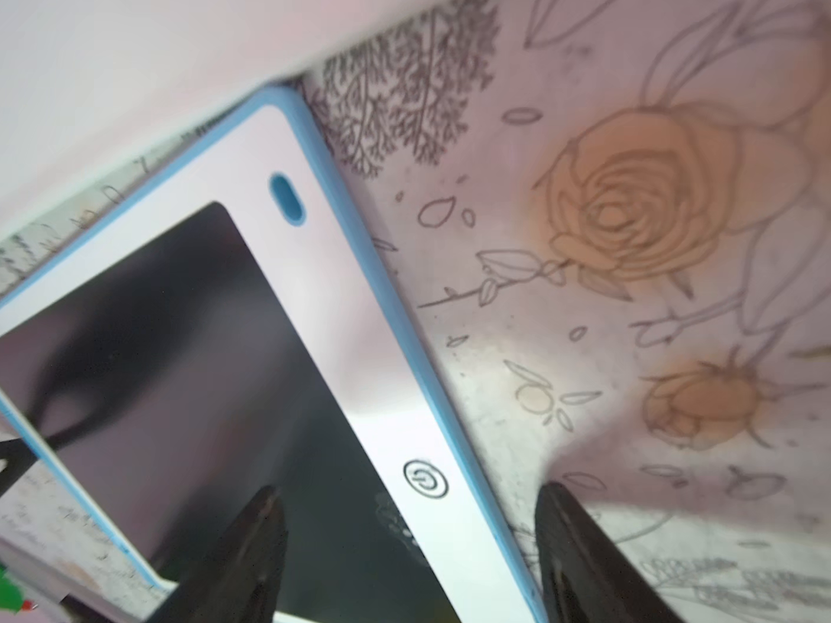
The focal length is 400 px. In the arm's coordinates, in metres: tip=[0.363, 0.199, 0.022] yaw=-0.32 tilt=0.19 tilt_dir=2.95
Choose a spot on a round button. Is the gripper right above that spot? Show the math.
Round button: at (426, 479)
Where the gripper would land: (418, 478)
Error right in the picture ≈ 0.002 m
Error up in the picture ≈ 0.000 m
Picture right, in the arm's axes = (cos(yaw), sin(yaw)) = (cos(-0.32), sin(-0.32)) = (0.949, -0.315)
Picture up, in the arm's axes = (-sin(yaw), cos(yaw)) = (0.315, 0.949)
Move = error right × picture right + error up × picture up = 0.002 × (0.949, -0.315) + 0.000 × (0.315, 0.949) = (0.002, -0.001) m
New position = tip + move = (0.363, 0.199) + (0.002, -0.001) = (0.365, 0.198) m
Distance to move = √(0.002² + (-0.001)²) = 0.002 m
Lined up (within 0.02 m)? 0.002 < 0.02, so yes
